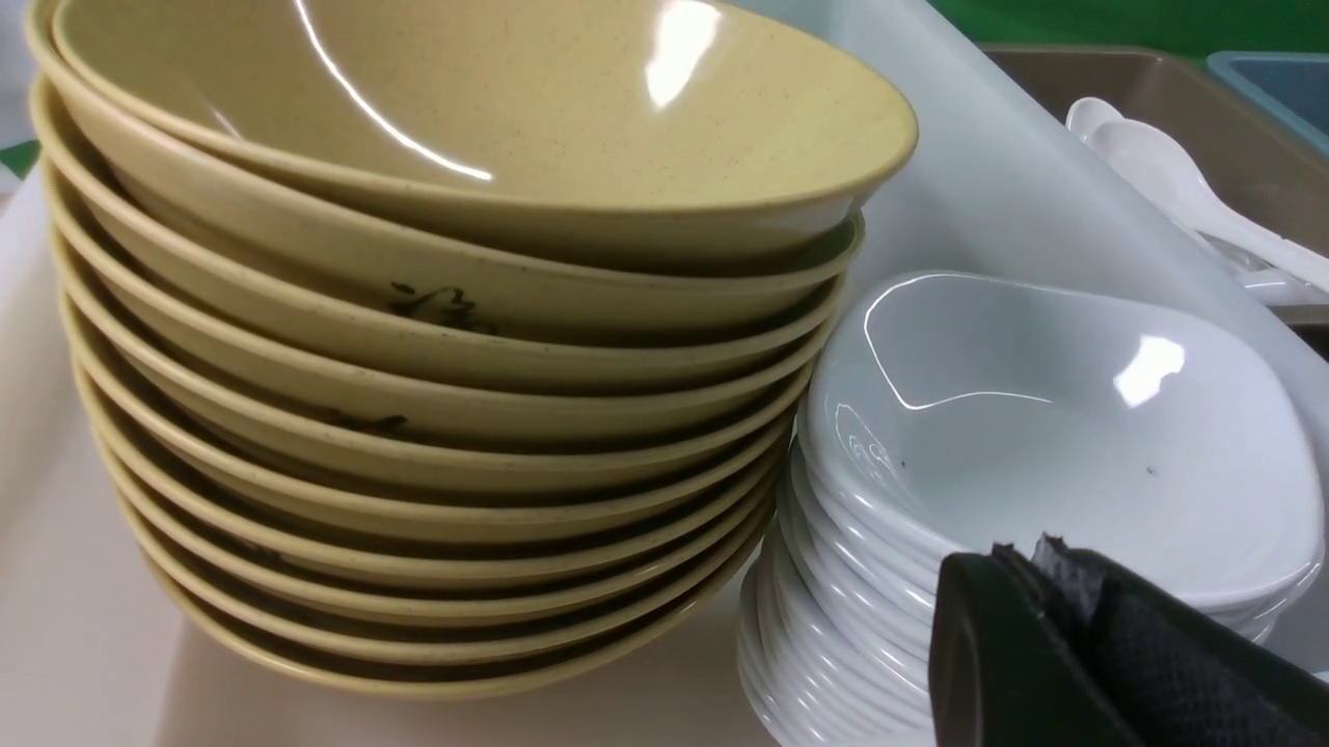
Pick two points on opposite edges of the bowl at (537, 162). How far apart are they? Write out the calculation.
Real size ≈ 17.8 cm
Edges: (175, 136), (916, 136)
Apparent size = 916 − 175 = 741 px
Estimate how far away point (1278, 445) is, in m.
0.262
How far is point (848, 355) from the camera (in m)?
0.280
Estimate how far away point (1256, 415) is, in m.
0.272
